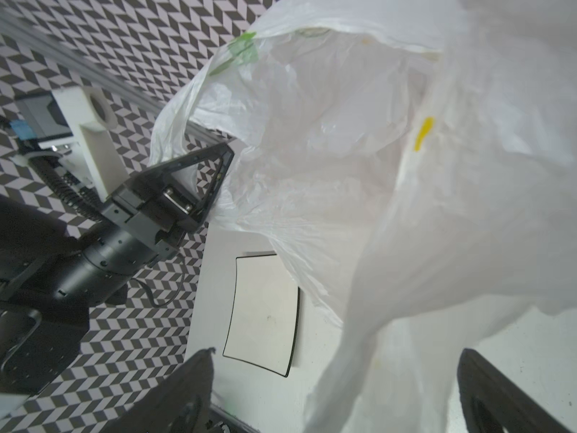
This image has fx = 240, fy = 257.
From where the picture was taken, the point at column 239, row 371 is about 21.3 inches away.
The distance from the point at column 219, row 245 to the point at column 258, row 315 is 10.2 inches.
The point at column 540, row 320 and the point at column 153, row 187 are 16.3 inches apart.
